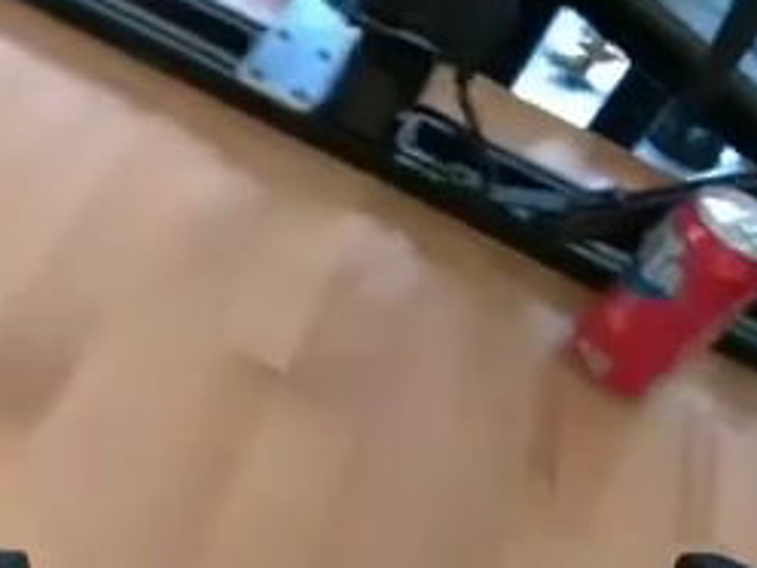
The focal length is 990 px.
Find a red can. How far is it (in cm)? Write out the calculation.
Position in the image: (712, 254)
Edge pixels: (639, 251), (719, 331)
Size in the image = √((719 - 639)² + (331 - 251)²) = 113 px
Physical size ≈ 6.1 cm
Distance from the camera = focal length · physical size / size in the image = 990 · 6.1 / 113 = 53.4 cm
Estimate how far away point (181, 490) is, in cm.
46.5
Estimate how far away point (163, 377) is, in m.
0.498
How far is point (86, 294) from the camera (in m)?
0.514
